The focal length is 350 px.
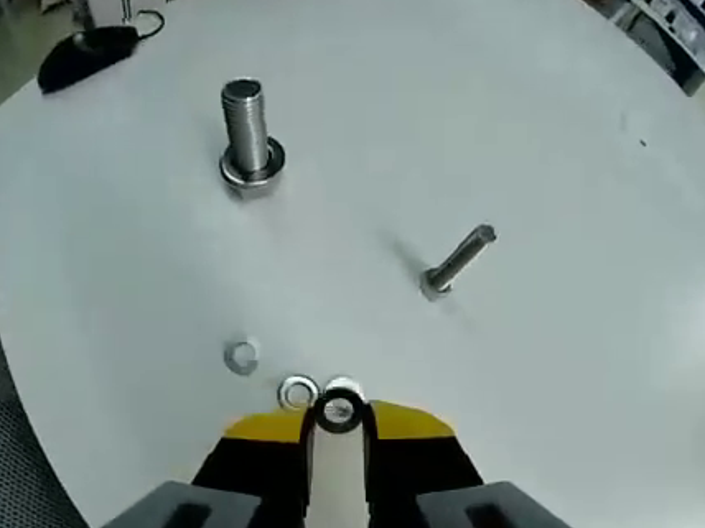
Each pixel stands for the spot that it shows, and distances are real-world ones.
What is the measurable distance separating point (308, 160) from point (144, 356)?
14.6 centimetres

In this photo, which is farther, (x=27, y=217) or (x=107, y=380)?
(x=27, y=217)

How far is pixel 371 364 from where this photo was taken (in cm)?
16.2

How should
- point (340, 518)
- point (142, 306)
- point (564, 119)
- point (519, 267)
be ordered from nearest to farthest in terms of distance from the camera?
point (340, 518), point (142, 306), point (519, 267), point (564, 119)

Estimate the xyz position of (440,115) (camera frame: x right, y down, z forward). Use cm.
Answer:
(6.7, -10.8, 23.3)

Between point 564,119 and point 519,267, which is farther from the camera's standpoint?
point 564,119

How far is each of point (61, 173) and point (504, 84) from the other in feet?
1.235

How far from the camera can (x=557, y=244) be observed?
205mm

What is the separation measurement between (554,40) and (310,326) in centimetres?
49.6

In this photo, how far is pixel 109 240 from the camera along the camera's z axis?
164 mm

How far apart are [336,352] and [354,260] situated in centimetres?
4.9

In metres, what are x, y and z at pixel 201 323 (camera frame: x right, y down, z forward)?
(-0.074, 0.030, 0.157)

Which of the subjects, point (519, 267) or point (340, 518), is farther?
point (519, 267)

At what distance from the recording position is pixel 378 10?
0.292 metres

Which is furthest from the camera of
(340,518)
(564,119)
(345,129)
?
(564,119)

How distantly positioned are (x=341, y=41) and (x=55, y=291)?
0.292 meters

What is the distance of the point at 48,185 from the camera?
170 millimetres

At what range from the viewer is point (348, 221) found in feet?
0.620

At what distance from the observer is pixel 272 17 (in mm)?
265

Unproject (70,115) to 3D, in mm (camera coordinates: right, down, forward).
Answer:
(-232, -123, 195)

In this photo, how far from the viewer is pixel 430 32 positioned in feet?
0.941

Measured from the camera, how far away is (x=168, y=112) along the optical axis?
205 mm

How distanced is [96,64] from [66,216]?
0.548 feet
